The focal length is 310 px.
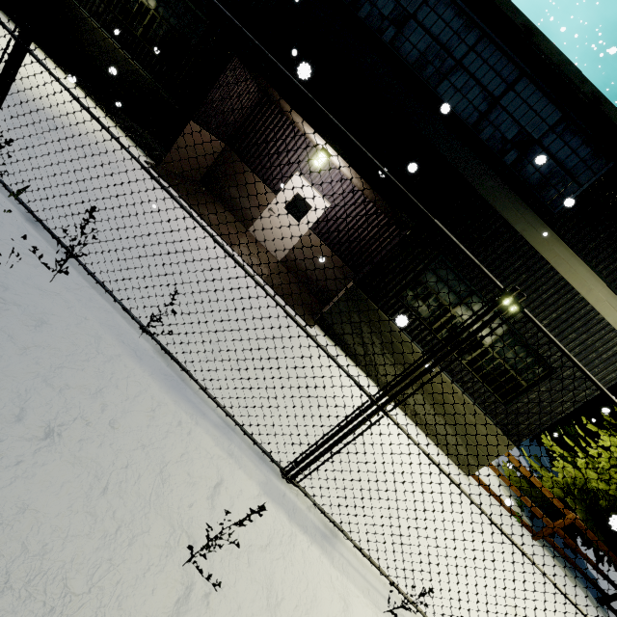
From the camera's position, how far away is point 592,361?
7.31 metres

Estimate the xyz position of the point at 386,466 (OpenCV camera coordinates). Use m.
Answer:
(1.40, 2.84, 5.56)

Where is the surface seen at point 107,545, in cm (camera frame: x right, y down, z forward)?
(-132, 155, 202)

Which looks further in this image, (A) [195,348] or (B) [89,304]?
(A) [195,348]

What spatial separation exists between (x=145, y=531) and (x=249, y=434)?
1420 millimetres

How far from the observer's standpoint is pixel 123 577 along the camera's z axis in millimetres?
1965

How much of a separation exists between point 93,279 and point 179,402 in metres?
1.78

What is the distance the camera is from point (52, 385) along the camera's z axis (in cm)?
247

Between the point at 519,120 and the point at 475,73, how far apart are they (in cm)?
139

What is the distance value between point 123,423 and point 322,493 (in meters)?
2.50

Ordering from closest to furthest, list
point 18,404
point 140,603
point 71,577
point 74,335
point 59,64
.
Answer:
point 71,577
point 140,603
point 18,404
point 74,335
point 59,64

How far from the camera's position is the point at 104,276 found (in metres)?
3.82

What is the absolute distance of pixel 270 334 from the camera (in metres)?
6.02

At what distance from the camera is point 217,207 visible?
9.70 metres

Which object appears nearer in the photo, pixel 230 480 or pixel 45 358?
pixel 45 358

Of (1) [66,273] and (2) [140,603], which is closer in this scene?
(2) [140,603]

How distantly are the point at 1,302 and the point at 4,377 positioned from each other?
787 mm

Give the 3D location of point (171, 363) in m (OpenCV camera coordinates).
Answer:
(-1.59, 0.64, 3.57)

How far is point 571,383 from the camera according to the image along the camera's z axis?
7496 millimetres

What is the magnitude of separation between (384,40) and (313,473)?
879cm

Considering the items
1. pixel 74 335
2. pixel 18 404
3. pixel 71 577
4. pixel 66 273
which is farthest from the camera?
pixel 66 273

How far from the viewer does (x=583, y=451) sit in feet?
35.1

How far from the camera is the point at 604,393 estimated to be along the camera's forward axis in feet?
8.89
